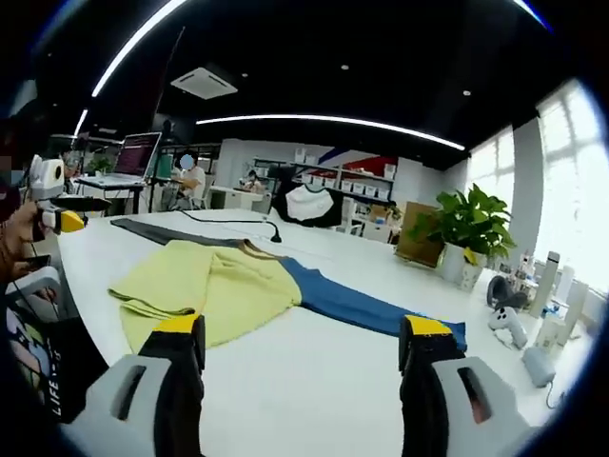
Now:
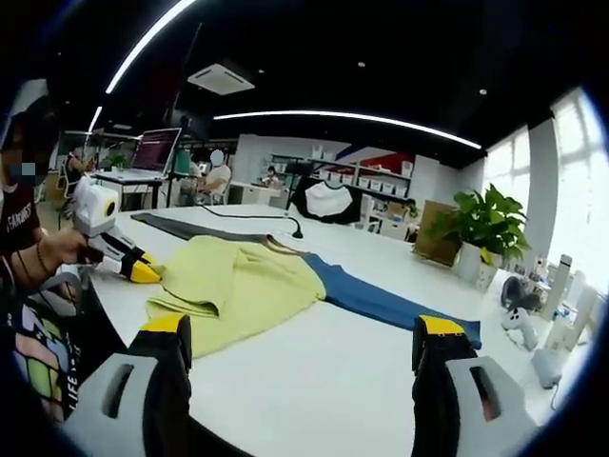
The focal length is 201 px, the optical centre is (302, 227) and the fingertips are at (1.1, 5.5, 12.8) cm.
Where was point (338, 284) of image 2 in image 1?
[315, 288]
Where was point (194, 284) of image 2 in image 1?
[166, 289]
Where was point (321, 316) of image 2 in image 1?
[296, 322]
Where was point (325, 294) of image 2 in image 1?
[301, 299]
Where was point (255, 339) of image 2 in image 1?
[229, 345]
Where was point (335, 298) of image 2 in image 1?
[311, 303]
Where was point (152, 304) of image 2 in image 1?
[126, 310]
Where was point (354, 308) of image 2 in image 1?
[331, 314]
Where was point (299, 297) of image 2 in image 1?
[274, 303]
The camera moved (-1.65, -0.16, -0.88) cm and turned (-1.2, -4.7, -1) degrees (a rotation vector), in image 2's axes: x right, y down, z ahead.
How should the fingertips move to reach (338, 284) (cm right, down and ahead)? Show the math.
Match in image 1: (315, 288)
Lens distortion: small
Corrected for the turn = (315, 288) rotated by (1.2, 4.7, 1) degrees = (331, 284)
Disparity in x = 331 - 338 = -7 px, too small to triangulate
Estimated depth ≈ 37.4 cm
Right of the camera ≈ 7.0 cm
Down from the camera ≈ 10.9 cm
Offset = (right, down, depth) - fingertips = (7.0, 10.9, 37.4) - (1.1, 5.5, 12.8) = (5.9, 5.4, 24.6) cm
Between the fingers? no
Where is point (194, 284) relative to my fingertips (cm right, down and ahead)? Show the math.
Match in image 1: (166, 289)
Lens distortion: too large to triangulate
Estimated depth ≈ 26.6 cm
Right of the camera ≈ -16.3 cm
Down from the camera ≈ 8.6 cm
Offset = (right, down, depth) - fingertips = (-16.3, 8.6, 26.6) - (1.1, 5.5, 12.8) = (-17.4, 3.1, 13.8) cm
Between the fingers? no
